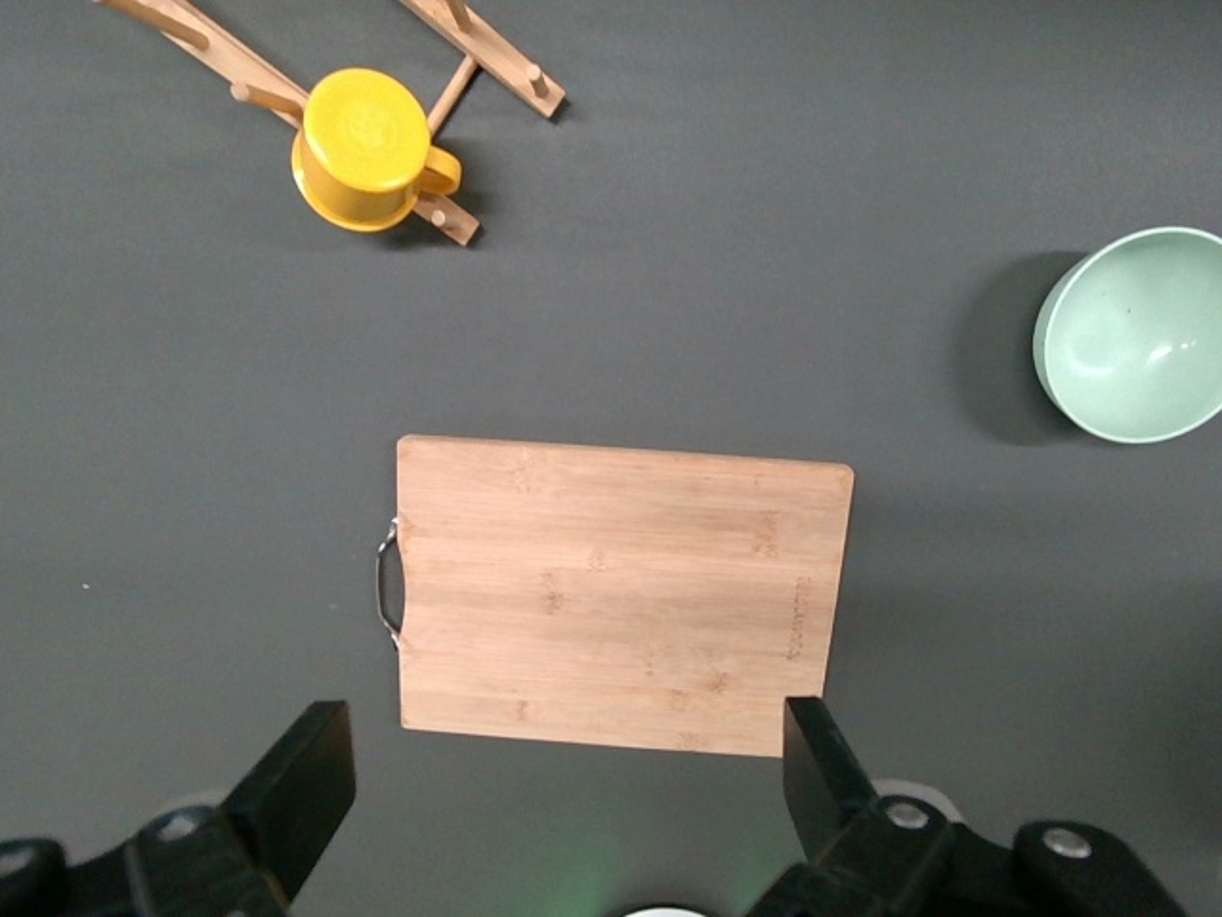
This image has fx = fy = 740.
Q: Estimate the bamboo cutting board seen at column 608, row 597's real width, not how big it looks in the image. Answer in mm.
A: I'd estimate 325 mm.
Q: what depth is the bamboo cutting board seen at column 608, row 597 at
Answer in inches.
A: It's about 22.2 in away.
